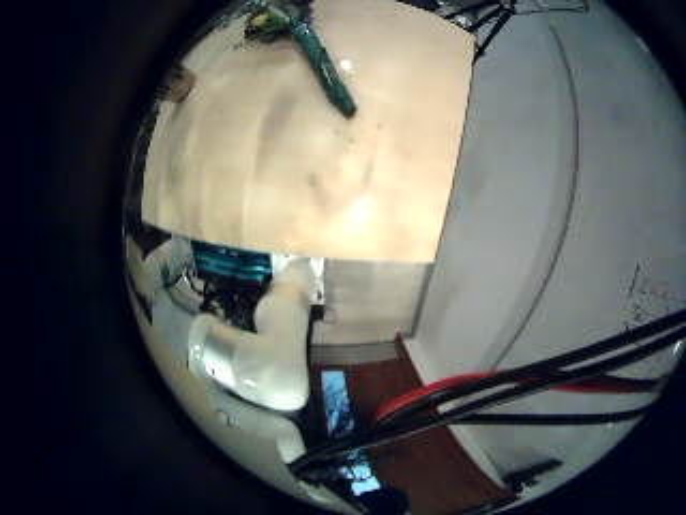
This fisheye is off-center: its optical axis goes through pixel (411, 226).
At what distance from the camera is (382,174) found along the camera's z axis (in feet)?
1.119

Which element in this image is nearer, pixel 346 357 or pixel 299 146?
pixel 299 146

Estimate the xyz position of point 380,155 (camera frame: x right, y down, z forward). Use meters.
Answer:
(-0.068, -0.154, 0.328)

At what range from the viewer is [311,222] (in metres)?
0.308

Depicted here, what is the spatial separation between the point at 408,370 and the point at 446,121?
166.4 cm

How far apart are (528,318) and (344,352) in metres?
1.523

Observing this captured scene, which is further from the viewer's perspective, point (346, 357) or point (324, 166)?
point (346, 357)

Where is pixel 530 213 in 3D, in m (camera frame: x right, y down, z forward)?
(0.510, -0.056, 0.591)

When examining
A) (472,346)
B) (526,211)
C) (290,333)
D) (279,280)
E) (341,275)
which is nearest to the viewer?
(290,333)

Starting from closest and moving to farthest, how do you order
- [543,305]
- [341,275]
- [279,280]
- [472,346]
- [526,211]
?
[279,280]
[543,305]
[526,211]
[472,346]
[341,275]

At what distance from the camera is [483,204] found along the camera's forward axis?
84.7cm

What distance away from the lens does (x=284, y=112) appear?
0.225 m

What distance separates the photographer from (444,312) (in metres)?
1.050

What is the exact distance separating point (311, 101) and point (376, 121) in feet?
0.481

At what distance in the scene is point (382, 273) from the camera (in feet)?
3.863

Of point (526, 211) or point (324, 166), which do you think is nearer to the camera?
point (324, 166)

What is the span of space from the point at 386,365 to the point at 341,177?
1.582m

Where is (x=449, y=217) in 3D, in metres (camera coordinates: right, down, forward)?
(0.269, -0.062, 1.135)

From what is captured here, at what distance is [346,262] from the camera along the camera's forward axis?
1.053 m

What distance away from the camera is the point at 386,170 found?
13.47 inches

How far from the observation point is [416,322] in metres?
1.395

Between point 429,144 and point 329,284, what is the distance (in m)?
1.110

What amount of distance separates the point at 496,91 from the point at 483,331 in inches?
54.78
